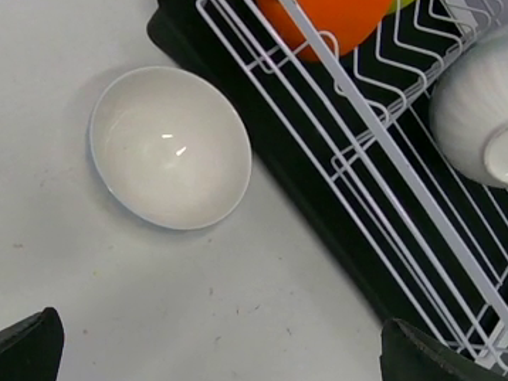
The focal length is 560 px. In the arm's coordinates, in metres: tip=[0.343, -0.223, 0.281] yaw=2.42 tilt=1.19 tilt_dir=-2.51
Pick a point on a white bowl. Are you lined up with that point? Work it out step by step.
White bowl: at (170, 146)
Going straight down, the gripper lands at: (50, 372)
Offset right in the image ~ 0.068 m
Offset up in the image ~ 0.173 m
Image right, in the arm's axes = (cos(yaw), sin(yaw)) = (cos(2.42), sin(2.42)) = (-0.751, 0.661)
Image up, in the arm's axes = (-sin(yaw), cos(yaw)) = (-0.661, -0.751)
Move = offset right * image right + offset up * image up = 0.068 * (-0.751, 0.661) + 0.173 * (-0.661, -0.751) = (-0.165, -0.085) m
Target = tip + move = (0.343, -0.223) + (-0.165, -0.085) = (0.178, -0.308) m
Distance to move = sqrt((-0.165)**2 + (-0.085)**2) = 0.186 m
Lined up (within 0.02 m)? 0.186 >= 0.02, so no
